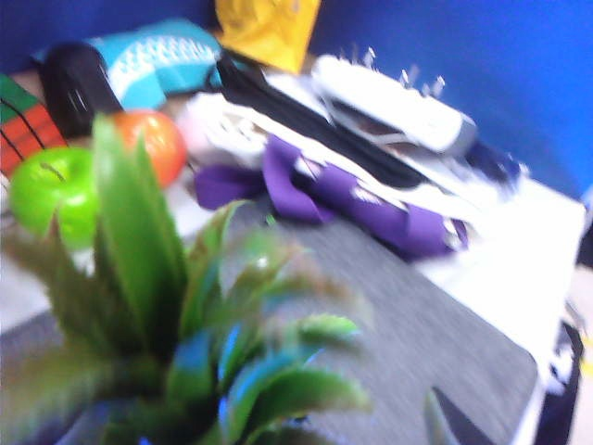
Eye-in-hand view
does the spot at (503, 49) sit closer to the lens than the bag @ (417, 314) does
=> nope
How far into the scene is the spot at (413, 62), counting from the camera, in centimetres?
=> The depth is 58.7 centimetres.
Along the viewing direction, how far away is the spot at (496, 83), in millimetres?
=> Its depth is about 542 millimetres.
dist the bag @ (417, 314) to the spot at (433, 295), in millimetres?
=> It's about 26 millimetres.
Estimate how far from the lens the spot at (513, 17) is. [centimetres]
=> 49.4 centimetres.
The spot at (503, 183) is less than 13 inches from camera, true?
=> nope
